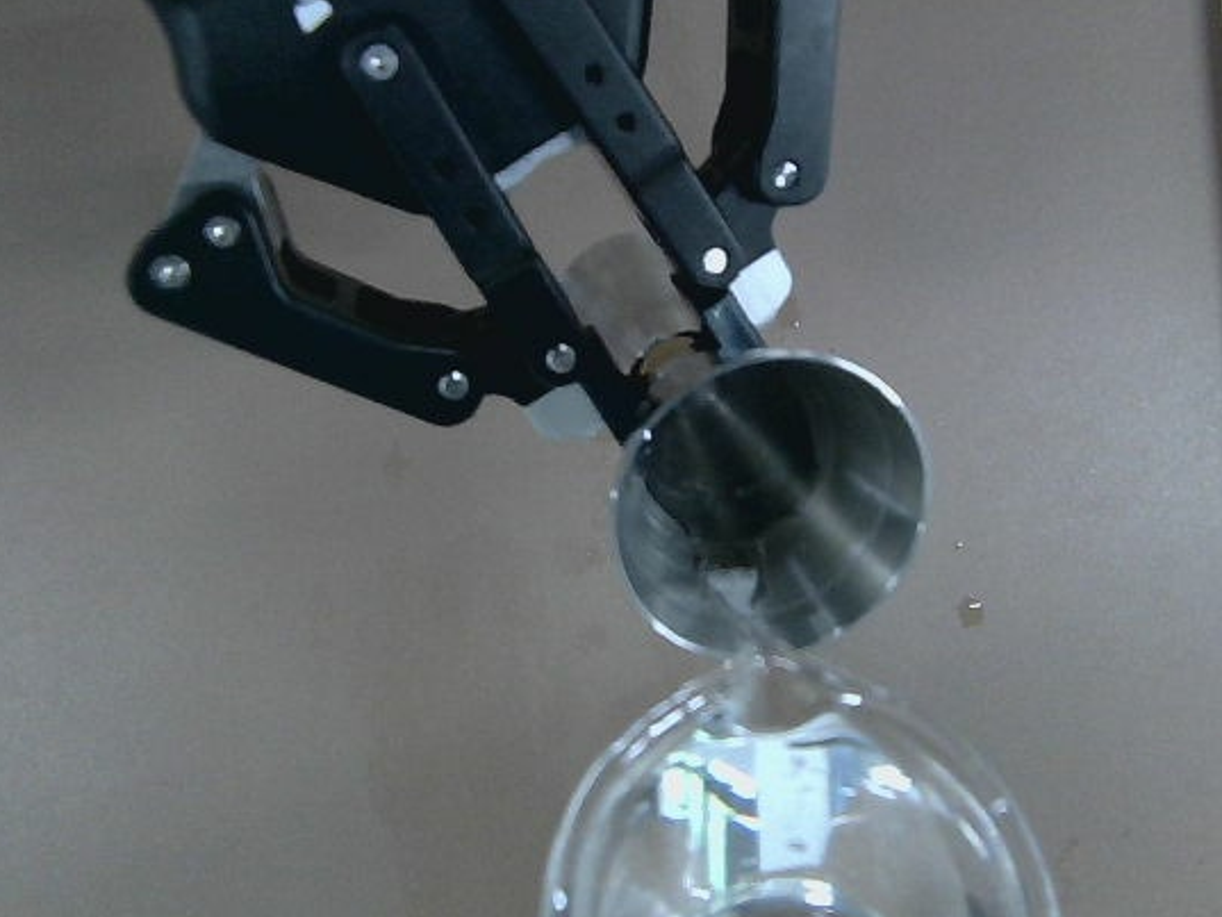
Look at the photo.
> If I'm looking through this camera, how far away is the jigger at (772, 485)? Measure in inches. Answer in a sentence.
The distance from the camera to the jigger at (772, 485) is 7.0 in.
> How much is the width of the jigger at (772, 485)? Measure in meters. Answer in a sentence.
Width-wise, the jigger at (772, 485) comes in at 0.046 m.
